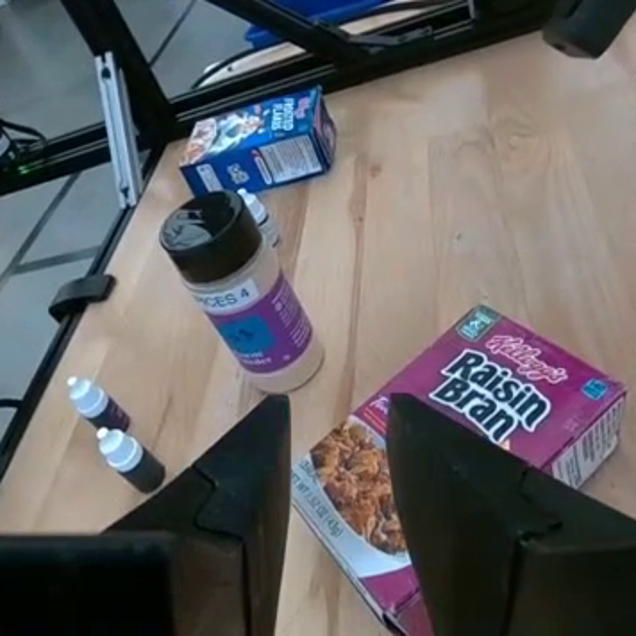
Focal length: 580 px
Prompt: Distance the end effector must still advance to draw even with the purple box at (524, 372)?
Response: Estimated 4.3 in.

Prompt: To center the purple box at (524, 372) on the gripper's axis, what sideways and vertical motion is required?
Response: It's 3.4 in to the right and 1.8 in down in the gripper's frame.

